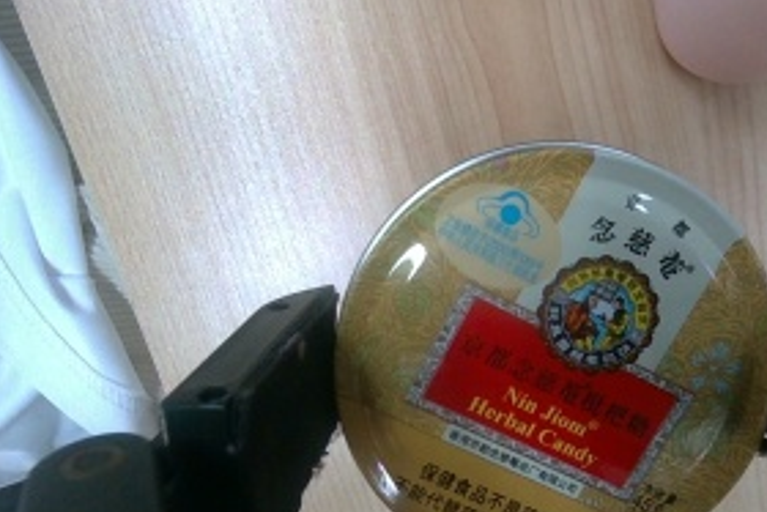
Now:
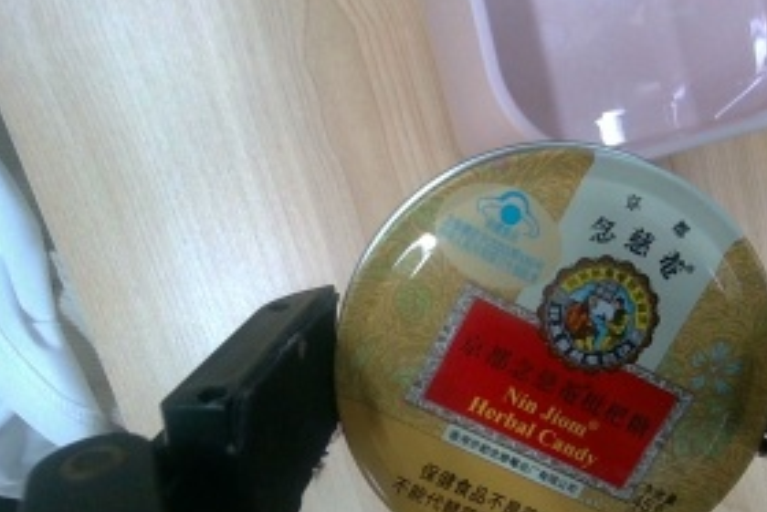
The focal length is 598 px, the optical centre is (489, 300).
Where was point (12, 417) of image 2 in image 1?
[36, 396]
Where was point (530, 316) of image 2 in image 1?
moved
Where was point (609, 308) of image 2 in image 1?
moved
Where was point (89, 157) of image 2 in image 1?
[125, 44]
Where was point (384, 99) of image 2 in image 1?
out of view
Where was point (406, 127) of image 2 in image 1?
[573, 9]
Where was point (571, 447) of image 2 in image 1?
moved
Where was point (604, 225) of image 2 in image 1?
moved
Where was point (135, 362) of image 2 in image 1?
[188, 336]
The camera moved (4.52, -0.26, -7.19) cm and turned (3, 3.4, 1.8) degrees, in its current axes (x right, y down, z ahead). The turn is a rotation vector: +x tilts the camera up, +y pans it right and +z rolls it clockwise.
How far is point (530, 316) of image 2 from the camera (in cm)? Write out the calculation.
Same point in image 1: it moved, so can't triangulate
Estimated depth: about 8.3 cm
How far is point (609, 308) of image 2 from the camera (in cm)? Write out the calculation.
Same point in image 1: it moved, so can't triangulate
Estimated depth: about 8.3 cm
